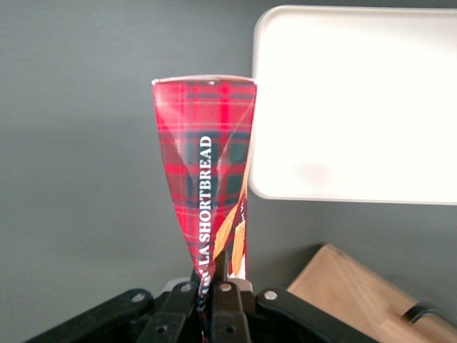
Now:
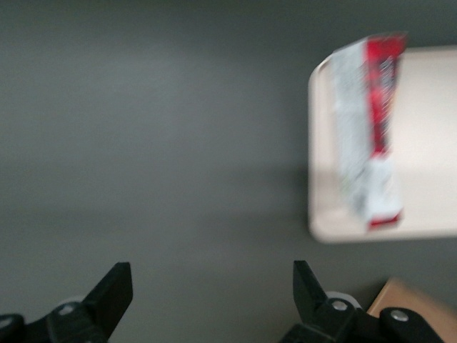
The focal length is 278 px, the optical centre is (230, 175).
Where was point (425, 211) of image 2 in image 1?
[362, 183]
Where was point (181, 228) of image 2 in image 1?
[118, 178]
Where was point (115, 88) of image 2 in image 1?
[52, 26]
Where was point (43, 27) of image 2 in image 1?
out of view
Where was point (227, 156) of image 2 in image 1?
hidden
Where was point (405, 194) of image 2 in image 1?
[343, 163]
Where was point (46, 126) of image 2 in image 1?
out of view
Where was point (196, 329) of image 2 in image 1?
[131, 280]
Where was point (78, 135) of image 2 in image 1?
[15, 73]
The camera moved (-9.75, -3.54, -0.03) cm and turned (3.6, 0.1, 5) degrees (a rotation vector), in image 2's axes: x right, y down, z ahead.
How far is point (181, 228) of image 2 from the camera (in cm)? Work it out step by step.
In image 1: (118, 178)
Lens distortion: small
Without the rotation = (118, 178) rotated by (-3.6, -0.1, -5) degrees = (118, 205)
Parallax in x = 118 − 181 = -63 px
Pixels from centre = 118 − 230 = -112 px
Depth = (focal length × move right − pixels from centre × move ahead) / parallax = (278 × (-9.75) − (-112) × (-0.03)) / (-63) = (-2710.5 − 3.36) / (-63) = -2713.86 / (-63) = 43.1 cm
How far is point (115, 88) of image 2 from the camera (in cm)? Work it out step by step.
In image 1: (52, 26)
Lens distortion: small
Without the rotation = (52, 26) rotated by (-3.6, -0.1, -5) degrees = (45, 63)
Parallax in x = 45 − 115 = -70 px
Pixels from centre = 45 − 230 = -185 px
Depth = (focal length × move right − pixels from centre × move ahead) / parallax = (278 × (-9.75) − (-185) × (-0.03)) / (-70) = (-2710.5 − 5.55) / (-70) = -2716.05 / (-70) = 38.8 cm
